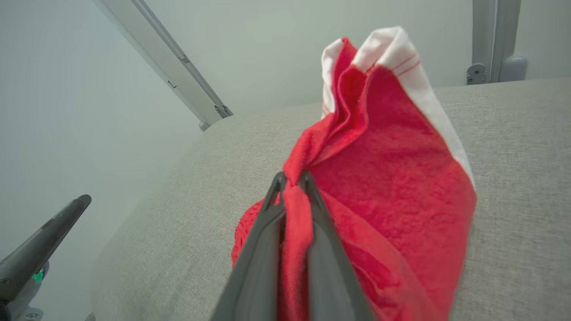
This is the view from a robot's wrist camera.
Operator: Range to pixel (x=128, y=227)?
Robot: 0.448 metres
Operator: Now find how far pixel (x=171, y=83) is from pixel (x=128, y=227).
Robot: 0.704 metres
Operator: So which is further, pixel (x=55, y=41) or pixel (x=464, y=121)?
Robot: Pixel (x=55, y=41)
